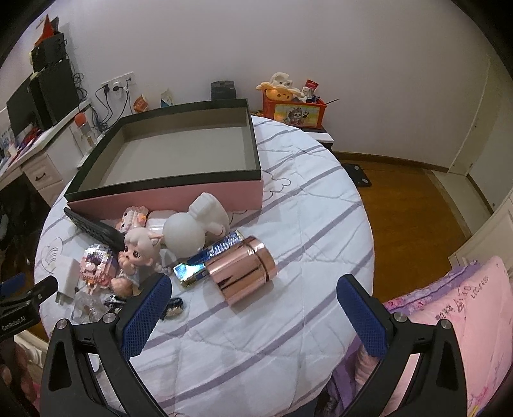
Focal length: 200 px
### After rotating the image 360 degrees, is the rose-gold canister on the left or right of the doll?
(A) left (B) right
B

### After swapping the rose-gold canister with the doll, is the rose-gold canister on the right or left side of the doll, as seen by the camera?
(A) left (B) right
A

